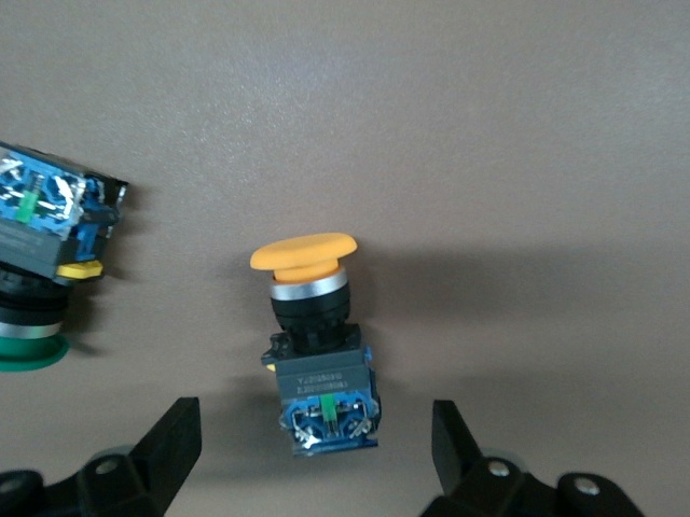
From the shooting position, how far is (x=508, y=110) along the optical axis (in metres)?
0.165

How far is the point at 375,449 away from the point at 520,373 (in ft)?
0.235

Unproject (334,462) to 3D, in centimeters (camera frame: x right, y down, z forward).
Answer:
(-0.6, 9.1, 18.6)

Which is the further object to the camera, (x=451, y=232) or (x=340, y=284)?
(x=451, y=232)

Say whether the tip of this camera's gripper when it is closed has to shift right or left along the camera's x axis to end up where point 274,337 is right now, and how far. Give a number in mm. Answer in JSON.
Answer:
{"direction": "left", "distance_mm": 19}

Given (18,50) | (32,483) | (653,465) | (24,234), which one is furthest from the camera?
(653,465)

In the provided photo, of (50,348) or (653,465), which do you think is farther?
(653,465)

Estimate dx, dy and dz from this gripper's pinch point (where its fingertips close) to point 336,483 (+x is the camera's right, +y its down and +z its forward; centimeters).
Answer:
(0.6, 4.1, 2.3)

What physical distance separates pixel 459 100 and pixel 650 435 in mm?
168

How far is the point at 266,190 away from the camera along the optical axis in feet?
0.555

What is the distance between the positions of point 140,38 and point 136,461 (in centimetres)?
15.2

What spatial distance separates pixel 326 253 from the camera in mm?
147

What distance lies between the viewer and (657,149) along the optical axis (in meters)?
0.166

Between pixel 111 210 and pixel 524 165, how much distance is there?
0.538ft

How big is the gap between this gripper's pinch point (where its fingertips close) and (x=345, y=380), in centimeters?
2.4

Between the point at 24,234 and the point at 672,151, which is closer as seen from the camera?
the point at 24,234

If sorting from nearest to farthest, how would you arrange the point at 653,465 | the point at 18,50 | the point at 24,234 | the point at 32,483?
the point at 32,483
the point at 24,234
the point at 18,50
the point at 653,465

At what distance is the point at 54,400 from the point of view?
7.15 inches

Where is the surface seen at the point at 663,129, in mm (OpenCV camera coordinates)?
(126, -52, 165)

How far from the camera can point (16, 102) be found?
0.165 meters

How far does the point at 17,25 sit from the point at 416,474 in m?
0.247

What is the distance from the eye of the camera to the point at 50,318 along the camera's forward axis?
0.499 feet

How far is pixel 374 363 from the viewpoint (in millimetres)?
179

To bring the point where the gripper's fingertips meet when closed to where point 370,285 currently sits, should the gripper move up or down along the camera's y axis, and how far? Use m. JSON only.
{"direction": "up", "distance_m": 0.049}

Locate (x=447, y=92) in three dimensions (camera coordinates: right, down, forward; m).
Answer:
(0.039, -0.066, 0.164)

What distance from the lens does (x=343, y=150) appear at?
16.7 centimetres

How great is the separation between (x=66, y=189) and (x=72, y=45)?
63mm
